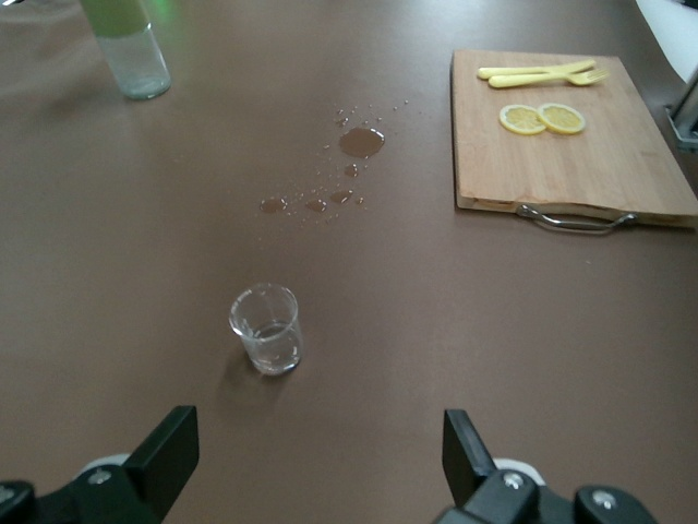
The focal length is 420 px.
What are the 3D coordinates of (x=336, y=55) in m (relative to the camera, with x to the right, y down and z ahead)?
(-0.024, -0.332, 0.667)

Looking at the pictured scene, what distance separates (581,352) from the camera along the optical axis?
0.34 metres

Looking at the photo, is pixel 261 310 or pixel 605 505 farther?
pixel 261 310

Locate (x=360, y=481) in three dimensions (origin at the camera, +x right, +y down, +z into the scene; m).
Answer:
(0.006, 0.147, 0.283)

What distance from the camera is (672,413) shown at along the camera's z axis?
309mm

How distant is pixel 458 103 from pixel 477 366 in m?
0.35

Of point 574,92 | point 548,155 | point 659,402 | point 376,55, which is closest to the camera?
point 659,402

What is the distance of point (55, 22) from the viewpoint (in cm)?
75.6

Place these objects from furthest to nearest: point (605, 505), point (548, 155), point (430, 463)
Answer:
point (548, 155)
point (430, 463)
point (605, 505)

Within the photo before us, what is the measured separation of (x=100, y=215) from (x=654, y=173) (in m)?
0.60

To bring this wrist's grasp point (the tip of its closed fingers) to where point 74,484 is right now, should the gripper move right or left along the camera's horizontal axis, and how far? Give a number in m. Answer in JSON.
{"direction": "left", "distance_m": 0.057}

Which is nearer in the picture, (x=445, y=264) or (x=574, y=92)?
(x=445, y=264)

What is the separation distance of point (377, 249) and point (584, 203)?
215 mm

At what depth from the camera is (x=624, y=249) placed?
0.41 m

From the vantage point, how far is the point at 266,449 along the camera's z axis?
298 millimetres

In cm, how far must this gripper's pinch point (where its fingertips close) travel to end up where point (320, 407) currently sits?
16.0

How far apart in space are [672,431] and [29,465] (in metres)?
0.46

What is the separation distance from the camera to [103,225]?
1.445ft

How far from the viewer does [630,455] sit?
0.953ft

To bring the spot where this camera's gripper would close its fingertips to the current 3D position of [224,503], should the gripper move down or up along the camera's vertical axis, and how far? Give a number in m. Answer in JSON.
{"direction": "down", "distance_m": 0.098}

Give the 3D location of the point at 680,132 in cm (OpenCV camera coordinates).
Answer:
(40.0, -16.0, 50.9)

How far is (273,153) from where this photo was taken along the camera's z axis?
51.2cm

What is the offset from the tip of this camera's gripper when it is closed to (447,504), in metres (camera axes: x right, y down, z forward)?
(0.073, 0.098, 0.110)

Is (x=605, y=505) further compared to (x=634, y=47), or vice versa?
(x=634, y=47)

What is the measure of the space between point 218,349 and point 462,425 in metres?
0.26

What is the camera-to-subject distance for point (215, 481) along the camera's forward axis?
0.933ft

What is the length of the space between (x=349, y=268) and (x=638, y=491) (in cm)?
27.1
